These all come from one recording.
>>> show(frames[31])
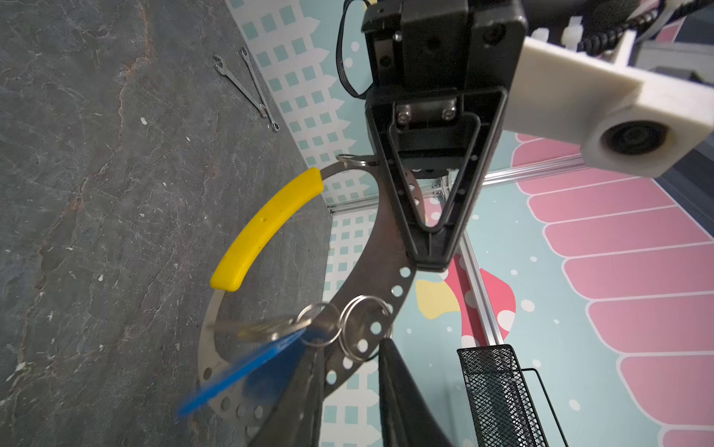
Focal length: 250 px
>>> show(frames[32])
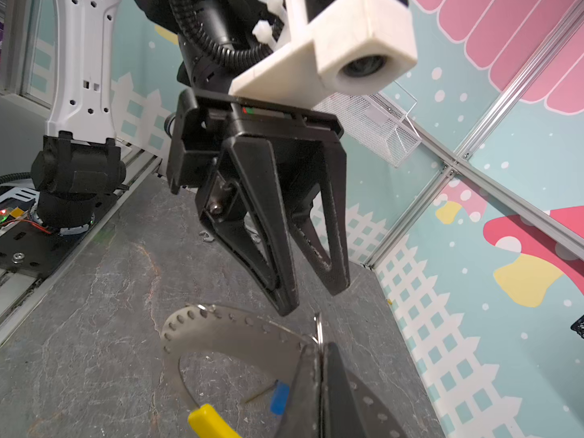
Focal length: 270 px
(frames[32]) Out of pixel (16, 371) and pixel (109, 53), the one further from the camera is pixel (109, 53).
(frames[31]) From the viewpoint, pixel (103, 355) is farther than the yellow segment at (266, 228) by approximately 90mm.
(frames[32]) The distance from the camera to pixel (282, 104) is 160mm.
